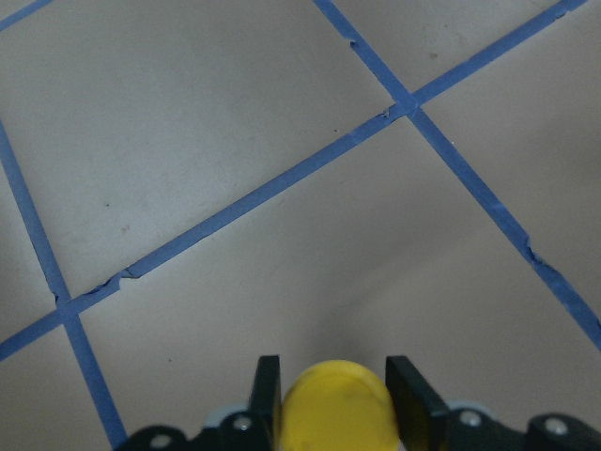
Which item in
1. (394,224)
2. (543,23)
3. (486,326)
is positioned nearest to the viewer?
(486,326)

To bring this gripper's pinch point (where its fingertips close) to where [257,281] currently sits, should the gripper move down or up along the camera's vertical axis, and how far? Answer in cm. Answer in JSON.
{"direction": "up", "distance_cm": 2.5}

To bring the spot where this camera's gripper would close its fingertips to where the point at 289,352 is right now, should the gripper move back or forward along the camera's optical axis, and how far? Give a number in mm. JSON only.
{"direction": "forward", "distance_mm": 77}

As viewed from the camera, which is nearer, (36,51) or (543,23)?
(543,23)

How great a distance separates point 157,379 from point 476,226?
197 mm

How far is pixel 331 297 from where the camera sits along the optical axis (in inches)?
9.54

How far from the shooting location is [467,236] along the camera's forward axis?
0.241 meters

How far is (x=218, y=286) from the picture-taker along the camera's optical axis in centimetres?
25.4

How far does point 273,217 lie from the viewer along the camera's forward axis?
0.261m

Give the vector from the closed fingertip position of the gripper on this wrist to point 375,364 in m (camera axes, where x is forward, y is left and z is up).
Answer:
(0.069, -0.026, -0.015)

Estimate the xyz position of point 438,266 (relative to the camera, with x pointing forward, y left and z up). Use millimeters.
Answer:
(239, -74, -22)

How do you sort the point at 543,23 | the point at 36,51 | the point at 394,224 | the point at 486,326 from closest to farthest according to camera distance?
the point at 486,326 → the point at 394,224 → the point at 543,23 → the point at 36,51

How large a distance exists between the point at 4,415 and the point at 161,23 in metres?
0.276

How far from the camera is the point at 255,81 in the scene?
0.957 feet

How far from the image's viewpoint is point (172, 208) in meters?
0.273

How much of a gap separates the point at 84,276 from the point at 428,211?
0.211 m

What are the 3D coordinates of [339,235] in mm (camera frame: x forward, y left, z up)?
(252, -21, -6)

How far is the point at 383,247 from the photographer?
24.6cm

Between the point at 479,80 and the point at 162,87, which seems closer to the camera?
the point at 479,80

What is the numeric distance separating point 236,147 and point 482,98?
6.07 inches

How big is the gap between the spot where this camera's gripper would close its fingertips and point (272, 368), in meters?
0.027

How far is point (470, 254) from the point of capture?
0.238 metres

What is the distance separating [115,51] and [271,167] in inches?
6.10

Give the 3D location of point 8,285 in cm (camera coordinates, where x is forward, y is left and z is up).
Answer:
(27.5, 18.5, -3.8)

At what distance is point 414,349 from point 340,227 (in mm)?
77

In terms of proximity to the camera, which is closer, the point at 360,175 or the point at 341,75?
the point at 360,175

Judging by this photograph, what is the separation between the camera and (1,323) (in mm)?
267
